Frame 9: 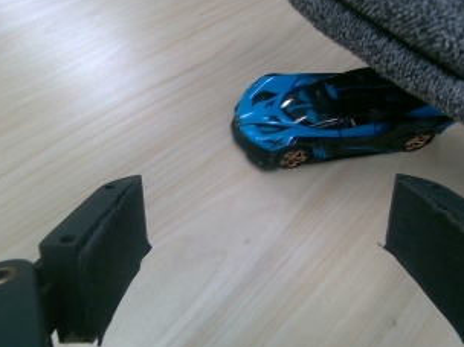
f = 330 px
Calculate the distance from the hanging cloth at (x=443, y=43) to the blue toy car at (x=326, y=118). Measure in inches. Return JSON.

{"value_in": 3.4}

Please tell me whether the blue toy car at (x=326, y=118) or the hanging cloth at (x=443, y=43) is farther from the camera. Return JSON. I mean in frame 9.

{"value": "blue toy car"}

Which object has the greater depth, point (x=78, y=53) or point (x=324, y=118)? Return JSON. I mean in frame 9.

{"value": "point (x=78, y=53)"}

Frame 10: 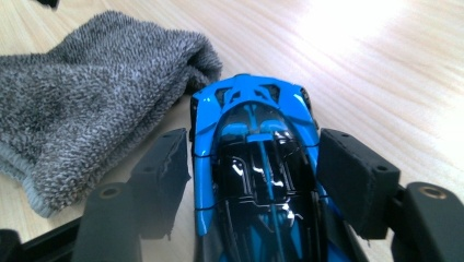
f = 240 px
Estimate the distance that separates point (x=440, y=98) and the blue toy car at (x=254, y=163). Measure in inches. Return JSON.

{"value_in": 5.9}

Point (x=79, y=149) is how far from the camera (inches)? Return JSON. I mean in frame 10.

{"value_in": 4.3}

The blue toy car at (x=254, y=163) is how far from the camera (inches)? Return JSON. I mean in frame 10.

{"value_in": 3.9}

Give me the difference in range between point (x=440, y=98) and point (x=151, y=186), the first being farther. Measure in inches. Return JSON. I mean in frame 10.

{"value_in": 3.7}

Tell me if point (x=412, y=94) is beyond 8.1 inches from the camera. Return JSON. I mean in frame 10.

{"value": false}

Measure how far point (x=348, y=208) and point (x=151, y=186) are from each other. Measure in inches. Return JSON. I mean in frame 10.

{"value_in": 2.3}

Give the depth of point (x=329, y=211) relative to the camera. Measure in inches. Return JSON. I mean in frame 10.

{"value_in": 3.2}

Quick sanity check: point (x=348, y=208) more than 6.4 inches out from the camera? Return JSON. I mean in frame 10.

{"value": false}

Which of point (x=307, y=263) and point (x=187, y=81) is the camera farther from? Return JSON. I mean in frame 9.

{"value": "point (x=187, y=81)"}

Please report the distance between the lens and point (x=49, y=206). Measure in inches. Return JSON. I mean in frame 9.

{"value_in": 7.8}

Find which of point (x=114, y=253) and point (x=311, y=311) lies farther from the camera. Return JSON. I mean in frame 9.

{"value": "point (x=311, y=311)"}

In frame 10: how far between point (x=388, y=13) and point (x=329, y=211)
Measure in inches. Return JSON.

{"value_in": 8.8}

